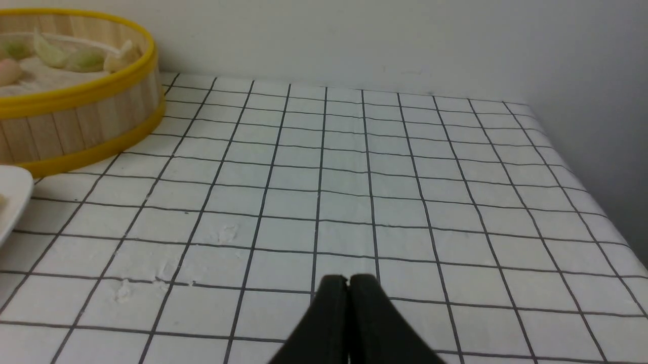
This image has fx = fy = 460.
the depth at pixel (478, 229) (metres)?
0.388
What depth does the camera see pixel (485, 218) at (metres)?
0.401
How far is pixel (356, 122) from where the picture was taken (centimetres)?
52.4
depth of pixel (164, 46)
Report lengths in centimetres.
57.8
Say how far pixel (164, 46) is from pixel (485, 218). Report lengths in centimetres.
43.5
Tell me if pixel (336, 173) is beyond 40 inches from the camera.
No.
